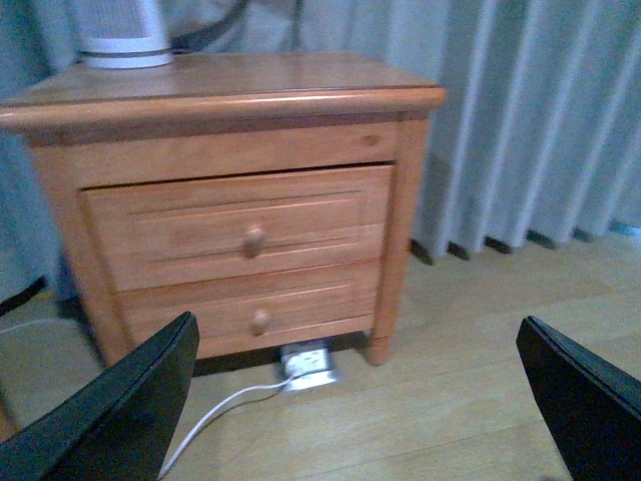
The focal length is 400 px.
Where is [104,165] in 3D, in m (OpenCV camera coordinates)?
(-0.226, -0.085, 0.417)

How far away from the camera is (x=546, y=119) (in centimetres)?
88.5

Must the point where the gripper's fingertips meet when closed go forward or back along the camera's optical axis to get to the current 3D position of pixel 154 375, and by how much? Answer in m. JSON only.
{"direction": "back", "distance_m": 0.025}

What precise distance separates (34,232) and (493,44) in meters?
1.027

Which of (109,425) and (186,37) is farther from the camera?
(186,37)

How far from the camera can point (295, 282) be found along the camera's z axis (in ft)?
1.848

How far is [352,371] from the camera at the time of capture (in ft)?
2.376

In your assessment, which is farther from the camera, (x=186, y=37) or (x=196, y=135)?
(x=186, y=37)

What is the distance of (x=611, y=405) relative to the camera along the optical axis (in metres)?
0.073

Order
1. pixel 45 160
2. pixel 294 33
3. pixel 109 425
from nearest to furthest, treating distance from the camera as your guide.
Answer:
1. pixel 109 425
2. pixel 45 160
3. pixel 294 33

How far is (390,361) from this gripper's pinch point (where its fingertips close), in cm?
68.5

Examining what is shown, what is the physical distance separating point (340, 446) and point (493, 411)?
0.263 meters

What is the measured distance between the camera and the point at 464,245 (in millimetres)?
1031

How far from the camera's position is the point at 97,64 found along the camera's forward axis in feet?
1.857

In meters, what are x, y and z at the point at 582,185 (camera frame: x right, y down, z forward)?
(0.668, -0.154, 1.010)

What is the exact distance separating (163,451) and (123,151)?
1.302ft

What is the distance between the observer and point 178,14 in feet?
2.170

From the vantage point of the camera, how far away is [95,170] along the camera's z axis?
0.418 metres

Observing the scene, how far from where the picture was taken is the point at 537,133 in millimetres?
909

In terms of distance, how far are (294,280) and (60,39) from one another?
556 mm

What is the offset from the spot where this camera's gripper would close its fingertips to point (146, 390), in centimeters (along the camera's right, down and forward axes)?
(-4.1, 0.6, -2.8)

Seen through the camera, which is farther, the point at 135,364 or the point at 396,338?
the point at 396,338

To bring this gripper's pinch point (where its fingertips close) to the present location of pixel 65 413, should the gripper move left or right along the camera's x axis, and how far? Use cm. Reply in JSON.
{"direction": "left", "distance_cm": 5.0}

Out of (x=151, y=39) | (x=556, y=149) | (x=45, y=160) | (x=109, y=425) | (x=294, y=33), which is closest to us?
(x=109, y=425)

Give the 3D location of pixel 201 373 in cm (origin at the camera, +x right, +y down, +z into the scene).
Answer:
(-21.3, 22.9, 71.8)

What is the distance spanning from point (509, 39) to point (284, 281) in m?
0.666

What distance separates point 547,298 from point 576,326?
0.095 metres
